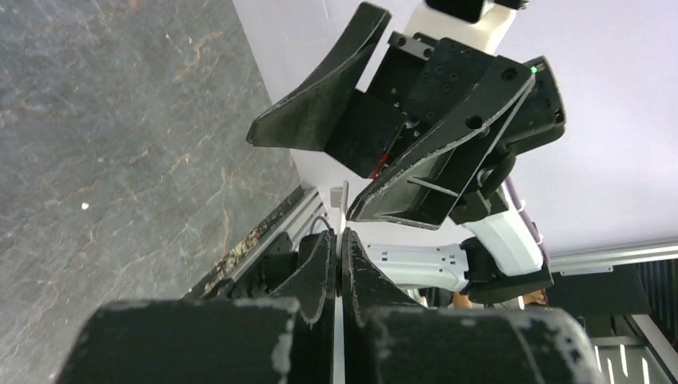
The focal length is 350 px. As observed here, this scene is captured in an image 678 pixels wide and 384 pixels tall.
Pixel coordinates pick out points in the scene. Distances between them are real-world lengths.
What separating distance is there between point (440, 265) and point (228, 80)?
48.1cm

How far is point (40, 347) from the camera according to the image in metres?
0.290

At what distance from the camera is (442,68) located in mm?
208

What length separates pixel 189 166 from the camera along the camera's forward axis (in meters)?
0.489

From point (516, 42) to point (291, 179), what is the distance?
0.518m

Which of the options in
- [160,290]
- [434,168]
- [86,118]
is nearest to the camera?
[434,168]

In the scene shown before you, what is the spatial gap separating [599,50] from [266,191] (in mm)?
656

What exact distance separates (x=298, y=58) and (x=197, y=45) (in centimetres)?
23.2

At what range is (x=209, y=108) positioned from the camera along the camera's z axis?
0.554 metres

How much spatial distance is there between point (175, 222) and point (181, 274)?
68 millimetres

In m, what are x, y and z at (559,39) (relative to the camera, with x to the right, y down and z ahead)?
(0.389, -0.276, 0.617)

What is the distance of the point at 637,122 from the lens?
0.636 m

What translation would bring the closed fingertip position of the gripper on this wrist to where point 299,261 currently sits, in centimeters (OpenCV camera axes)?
(-6.8, 8.8, 38.7)

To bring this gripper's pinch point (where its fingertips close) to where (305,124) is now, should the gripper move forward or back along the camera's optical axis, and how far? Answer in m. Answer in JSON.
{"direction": "forward", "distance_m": 0.053}

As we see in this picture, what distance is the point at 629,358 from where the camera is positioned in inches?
170.52

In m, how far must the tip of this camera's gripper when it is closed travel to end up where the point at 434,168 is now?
0.071

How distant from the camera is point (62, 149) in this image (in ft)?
1.112

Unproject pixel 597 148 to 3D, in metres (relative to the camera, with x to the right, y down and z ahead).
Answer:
(0.499, -0.086, 0.671)

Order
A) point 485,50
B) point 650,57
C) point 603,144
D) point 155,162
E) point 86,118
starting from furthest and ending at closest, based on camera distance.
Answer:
point 603,144
point 650,57
point 155,162
point 86,118
point 485,50

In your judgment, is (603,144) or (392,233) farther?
(392,233)

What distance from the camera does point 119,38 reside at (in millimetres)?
425

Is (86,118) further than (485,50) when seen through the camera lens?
Yes

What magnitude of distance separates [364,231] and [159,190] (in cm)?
52.4

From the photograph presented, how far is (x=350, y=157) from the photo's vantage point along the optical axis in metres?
0.236

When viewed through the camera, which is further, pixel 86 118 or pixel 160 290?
pixel 160 290

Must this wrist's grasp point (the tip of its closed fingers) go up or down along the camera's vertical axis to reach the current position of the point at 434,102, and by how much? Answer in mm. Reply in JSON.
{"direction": "up", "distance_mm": 74}

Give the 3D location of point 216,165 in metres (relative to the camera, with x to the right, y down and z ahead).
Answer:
(-0.202, -0.042, 0.542)
